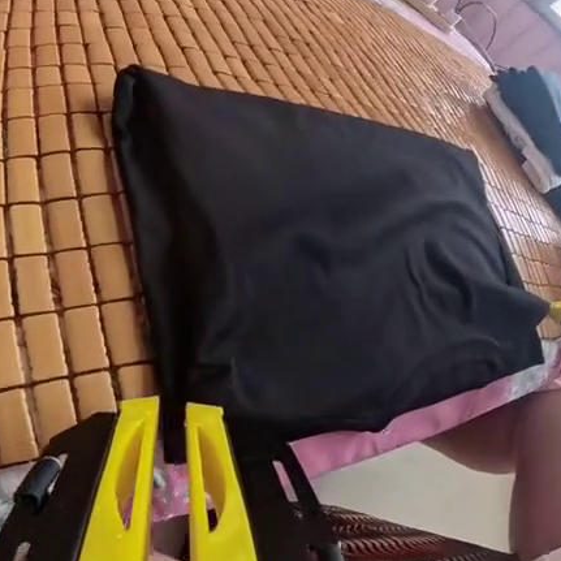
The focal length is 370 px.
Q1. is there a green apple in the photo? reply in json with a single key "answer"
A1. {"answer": "no"}

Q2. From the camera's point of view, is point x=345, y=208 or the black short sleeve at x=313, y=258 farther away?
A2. Point x=345, y=208

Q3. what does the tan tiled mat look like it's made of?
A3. bamboo or wood pieces

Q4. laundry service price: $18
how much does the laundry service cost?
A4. the laundry service costs $18.

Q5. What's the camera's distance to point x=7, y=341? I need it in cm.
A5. Approximately 15.1cm

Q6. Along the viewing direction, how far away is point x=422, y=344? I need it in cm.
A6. Approximately 30.3cm

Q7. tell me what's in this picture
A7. a yellow and black gripper is at the edge of a folded black cloth lying on a mat of small tan tiles, with more folded fabric off to the side.

